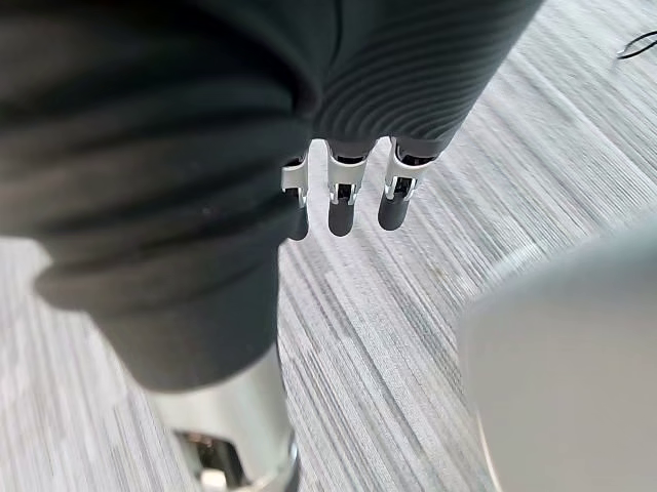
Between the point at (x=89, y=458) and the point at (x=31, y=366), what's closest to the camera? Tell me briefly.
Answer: The point at (x=89, y=458) is closer.
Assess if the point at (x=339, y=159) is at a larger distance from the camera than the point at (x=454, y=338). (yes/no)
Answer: No.
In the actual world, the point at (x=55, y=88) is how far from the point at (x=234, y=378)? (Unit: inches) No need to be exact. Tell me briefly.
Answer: I get 2 inches.
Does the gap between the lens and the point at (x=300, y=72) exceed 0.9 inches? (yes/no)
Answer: Yes.
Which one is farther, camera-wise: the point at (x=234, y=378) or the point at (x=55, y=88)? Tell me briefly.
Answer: Farther: the point at (x=234, y=378)
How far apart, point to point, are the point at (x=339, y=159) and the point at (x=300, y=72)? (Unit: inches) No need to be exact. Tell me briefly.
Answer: Around 4 inches.
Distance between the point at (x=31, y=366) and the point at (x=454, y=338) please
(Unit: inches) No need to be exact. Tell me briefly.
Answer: It comes to 51 inches.
